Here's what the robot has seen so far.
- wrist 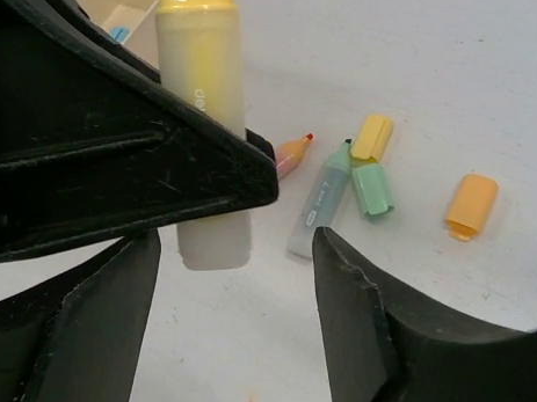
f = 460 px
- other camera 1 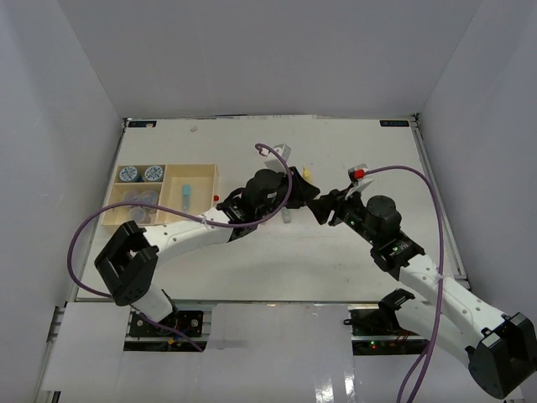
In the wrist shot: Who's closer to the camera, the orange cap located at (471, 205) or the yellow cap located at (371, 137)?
orange cap
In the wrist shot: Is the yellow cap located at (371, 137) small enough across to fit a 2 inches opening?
Yep
